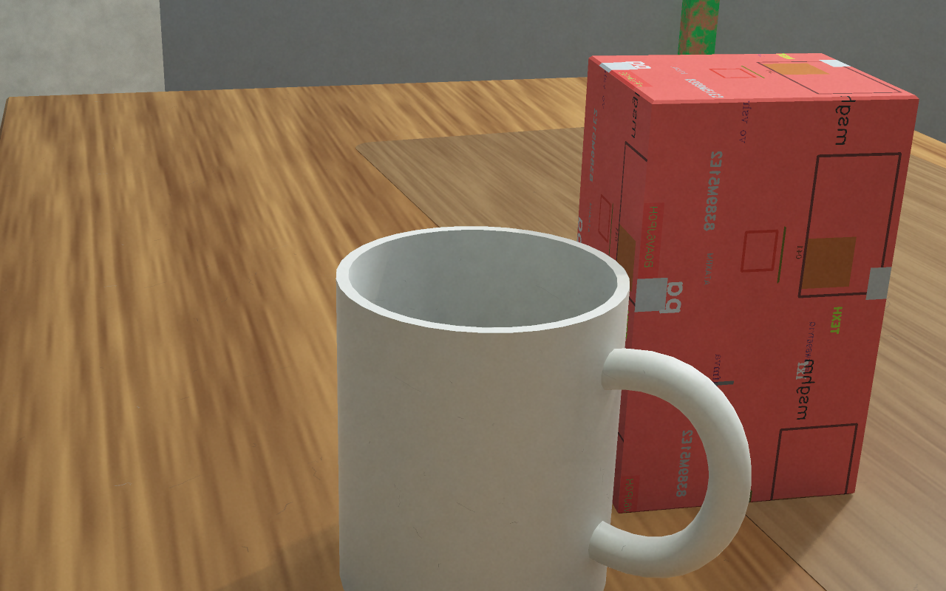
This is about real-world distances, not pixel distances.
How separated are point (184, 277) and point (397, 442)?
0.264 m

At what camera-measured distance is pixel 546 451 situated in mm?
294

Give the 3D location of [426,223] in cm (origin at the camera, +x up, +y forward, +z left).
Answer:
(3.5, 60.9, 2.2)

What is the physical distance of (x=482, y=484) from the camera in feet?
0.962

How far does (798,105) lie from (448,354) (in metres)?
0.121

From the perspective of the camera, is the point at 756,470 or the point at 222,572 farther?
the point at 756,470

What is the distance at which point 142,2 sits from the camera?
89.69 inches

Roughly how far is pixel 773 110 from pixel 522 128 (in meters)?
0.457

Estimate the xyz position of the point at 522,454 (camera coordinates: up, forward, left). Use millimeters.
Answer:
(-37, 292, -11)

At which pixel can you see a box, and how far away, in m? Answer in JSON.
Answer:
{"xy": [747, 255], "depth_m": 0.346}

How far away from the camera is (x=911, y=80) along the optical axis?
358.9cm

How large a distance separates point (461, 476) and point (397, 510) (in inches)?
0.79

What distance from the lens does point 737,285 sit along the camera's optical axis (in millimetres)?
349

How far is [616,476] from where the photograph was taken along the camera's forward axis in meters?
0.369

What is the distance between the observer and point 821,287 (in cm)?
35.4

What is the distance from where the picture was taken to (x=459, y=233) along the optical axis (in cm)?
34.3

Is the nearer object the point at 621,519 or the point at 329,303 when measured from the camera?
the point at 621,519

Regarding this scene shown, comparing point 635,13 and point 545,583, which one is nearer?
point 545,583
